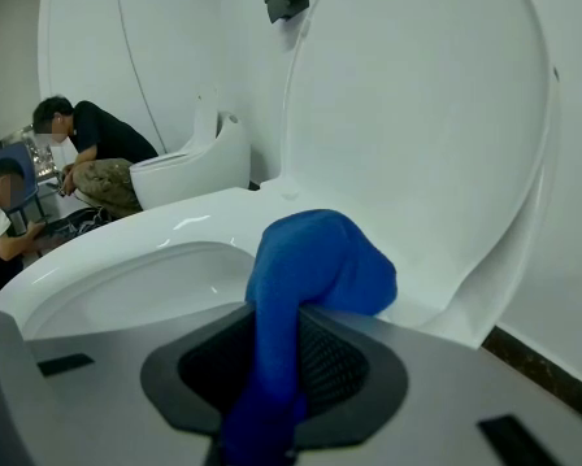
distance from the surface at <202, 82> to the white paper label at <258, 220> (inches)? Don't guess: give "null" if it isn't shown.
null
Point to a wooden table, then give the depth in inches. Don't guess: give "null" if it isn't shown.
null
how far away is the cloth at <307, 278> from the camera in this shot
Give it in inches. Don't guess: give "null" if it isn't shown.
4.4 in
